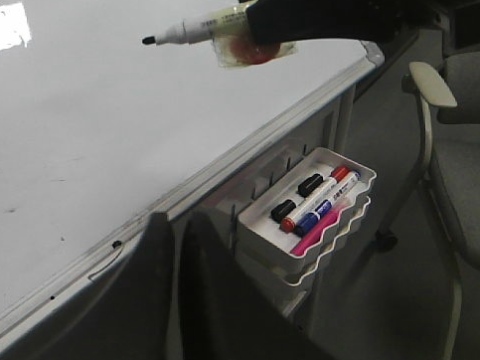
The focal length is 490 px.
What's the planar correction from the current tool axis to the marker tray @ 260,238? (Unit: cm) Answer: Shift 9.6 cm right and 25.2 cm down.
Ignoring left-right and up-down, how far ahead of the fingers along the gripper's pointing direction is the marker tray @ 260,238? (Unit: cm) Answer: 36.0 cm or so.
